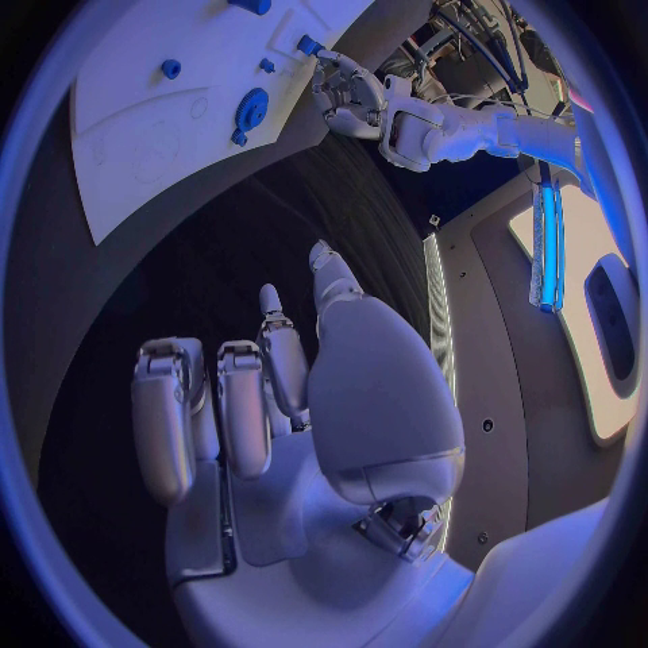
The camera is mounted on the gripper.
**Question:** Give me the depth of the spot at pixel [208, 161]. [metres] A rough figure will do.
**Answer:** From the viewpoint of this photo, the spot at pixel [208, 161] is 0.2 metres away.

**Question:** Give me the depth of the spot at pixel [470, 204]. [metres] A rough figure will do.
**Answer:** The camera is separated from the spot at pixel [470, 204] by 2.2 metres.

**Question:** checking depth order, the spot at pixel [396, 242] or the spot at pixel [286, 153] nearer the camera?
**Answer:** Of the spot at pixel [286, 153] and the spot at pixel [396, 242], the one nearer the lens is the spot at pixel [286, 153].

